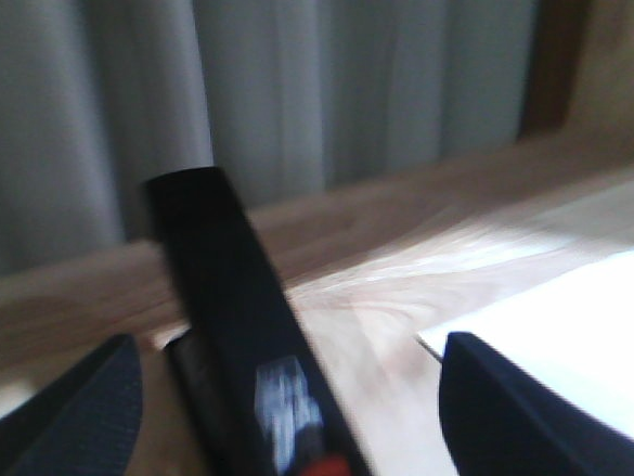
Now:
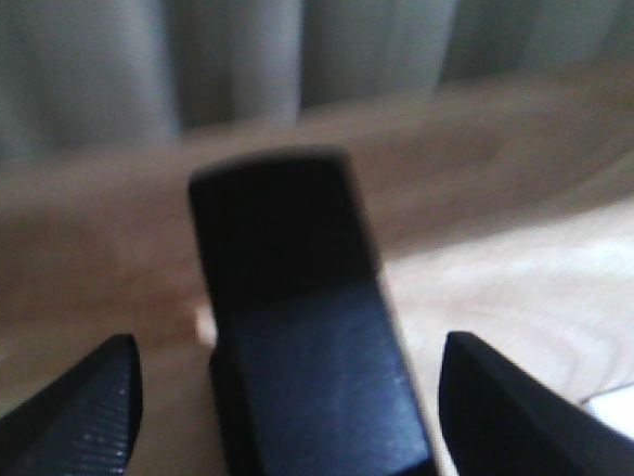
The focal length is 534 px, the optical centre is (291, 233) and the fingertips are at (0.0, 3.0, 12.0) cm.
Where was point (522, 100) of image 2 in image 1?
[370, 191]
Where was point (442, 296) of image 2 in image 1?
[323, 302]
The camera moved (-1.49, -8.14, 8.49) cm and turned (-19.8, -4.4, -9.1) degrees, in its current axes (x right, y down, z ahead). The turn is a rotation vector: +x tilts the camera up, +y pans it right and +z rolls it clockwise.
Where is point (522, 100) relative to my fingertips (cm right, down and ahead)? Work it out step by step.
In image 1: (370, 191)
Lens distortion: small
With the camera's turn undone = (370, 191) rotated by (19.8, 4.4, 9.1) degrees = (444, 9)
Shift in y = 9 - 100 = -91 px
Pixels from centre = 9 - 233 = -224 px
Depth = (focal length * move down - pixels from centre * move ahead) / shift = (534 * (-8.14) - (-224) * 8.49) / (-91) = (-4346.76 - (-1901.76)) / (-91) = -2445 / (-91) = 26.9 cm
Right of the camera ≈ 11.5 cm
Down from the camera ≈ -6.6 cm
From the fingertips = (right, down, depth) - fingertips = (11.5, -6.6, 26.9) - (0.0, 3.0, 12.0) = (11.5, -9.6, 14.9) cm
Between the fingers? no
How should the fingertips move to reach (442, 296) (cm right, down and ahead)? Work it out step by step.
In image 1: (323, 302)
Lens distortion: small
With the camera's turn undone = (323, 302) rotated by (19.8, 4.4, 9.1) degrees = (369, 123)
Shift in y = 123 - 296 = -173 px
Pixels from centre = 123 - 233 = -110 px
Depth = (focal length * move down - pixels from centre * move ahead) / shift = (534 * (-8.14) - (-110) * 8.49) / (-173) = (-4346.76 - (-933.9)) / (-173) = -3412.86 / (-173) = 19.7 cm
Right of the camera = (x - centre x) * depth / focal length = (442 - 291) * 19.7 / 534 = 5.6 cm
Down from the camera = (y - centre y) * depth / focal length = (296 - 233) * 19.7 / 534 = 2.3 cm
From the fingertips = (right, down, depth) - fingertips = (5.6, 2.3, 19.7) - (0.0, 3.0, 12.0) = (5.6, -0.7, 7.7) cm
Between the fingers? no
